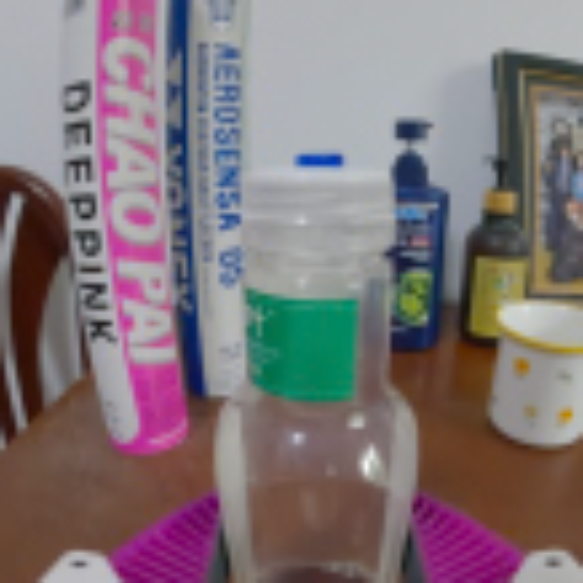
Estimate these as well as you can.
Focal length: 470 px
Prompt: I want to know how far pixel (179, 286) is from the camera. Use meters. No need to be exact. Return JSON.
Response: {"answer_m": 0.38}

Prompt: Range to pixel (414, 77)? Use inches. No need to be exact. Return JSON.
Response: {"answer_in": 22}

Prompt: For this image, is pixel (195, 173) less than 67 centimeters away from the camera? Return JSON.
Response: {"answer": true}

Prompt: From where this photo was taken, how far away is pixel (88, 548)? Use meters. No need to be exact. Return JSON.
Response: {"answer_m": 0.23}

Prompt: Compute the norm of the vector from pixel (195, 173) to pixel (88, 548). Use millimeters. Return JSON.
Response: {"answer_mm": 271}

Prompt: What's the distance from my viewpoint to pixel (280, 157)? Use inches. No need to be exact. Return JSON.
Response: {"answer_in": 24}

